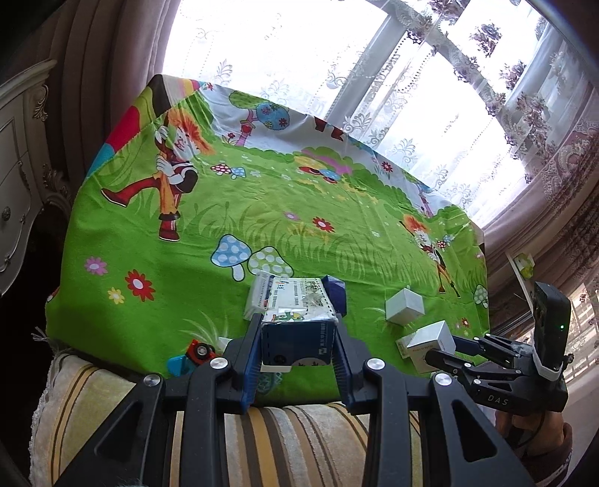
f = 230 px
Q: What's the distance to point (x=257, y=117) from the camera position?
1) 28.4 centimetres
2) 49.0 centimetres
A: 2) 49.0 centimetres
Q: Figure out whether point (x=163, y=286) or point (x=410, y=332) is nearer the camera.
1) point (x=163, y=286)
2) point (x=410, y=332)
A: 1) point (x=163, y=286)
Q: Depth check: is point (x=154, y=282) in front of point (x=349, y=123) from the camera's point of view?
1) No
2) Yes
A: 2) Yes
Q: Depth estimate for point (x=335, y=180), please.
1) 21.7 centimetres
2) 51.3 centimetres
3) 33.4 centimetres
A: 2) 51.3 centimetres
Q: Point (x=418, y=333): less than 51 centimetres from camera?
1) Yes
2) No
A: 1) Yes
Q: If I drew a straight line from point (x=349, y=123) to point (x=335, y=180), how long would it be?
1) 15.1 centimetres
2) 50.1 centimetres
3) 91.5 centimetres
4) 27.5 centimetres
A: 4) 27.5 centimetres
